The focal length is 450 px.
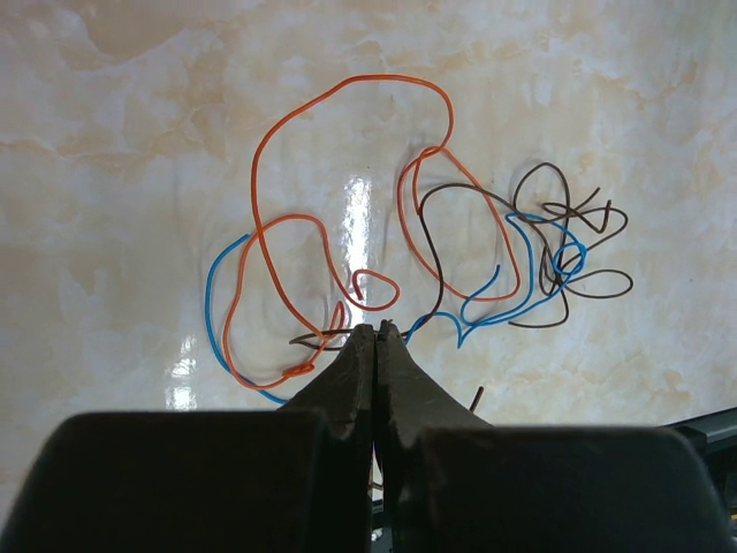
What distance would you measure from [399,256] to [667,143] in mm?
224

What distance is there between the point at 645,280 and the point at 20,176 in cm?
37.8

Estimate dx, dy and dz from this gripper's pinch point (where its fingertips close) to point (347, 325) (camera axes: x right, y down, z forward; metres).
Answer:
(-0.015, 0.006, 0.089)

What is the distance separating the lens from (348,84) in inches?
8.44

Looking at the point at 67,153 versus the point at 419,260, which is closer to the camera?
the point at 67,153

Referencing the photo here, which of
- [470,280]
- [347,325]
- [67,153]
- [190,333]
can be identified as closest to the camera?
[67,153]

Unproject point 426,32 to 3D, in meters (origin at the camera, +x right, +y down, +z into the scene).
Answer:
(0.026, -0.123, 0.225)

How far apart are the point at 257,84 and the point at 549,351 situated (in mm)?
244

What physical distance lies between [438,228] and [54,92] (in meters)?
0.182

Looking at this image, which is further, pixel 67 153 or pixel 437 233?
pixel 437 233

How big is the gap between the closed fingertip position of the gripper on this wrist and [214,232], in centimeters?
9.8

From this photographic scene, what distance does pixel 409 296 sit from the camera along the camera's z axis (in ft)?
0.822

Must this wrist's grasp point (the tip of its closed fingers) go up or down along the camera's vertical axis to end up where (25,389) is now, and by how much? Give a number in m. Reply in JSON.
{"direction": "down", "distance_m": 0.027}

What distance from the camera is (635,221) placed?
0.317 metres

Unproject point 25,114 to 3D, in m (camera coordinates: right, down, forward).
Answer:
(-0.130, -0.061, 0.166)

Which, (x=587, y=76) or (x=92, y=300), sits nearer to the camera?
(x=92, y=300)

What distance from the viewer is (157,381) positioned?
0.668 feet

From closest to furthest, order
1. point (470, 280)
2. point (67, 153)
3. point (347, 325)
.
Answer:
point (67, 153), point (347, 325), point (470, 280)

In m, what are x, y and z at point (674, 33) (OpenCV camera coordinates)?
(0.201, -0.163, 0.298)

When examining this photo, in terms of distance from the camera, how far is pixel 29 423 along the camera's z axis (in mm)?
186

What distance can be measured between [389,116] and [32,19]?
14.7cm

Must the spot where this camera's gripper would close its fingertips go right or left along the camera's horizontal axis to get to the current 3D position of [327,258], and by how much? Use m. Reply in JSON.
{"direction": "left", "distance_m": 0.024}

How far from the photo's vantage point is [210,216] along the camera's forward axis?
20.0 centimetres

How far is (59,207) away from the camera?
17.6 cm

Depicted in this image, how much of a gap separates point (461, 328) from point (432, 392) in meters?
0.186

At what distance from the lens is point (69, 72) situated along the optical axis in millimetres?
169

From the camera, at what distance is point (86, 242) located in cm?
18.2
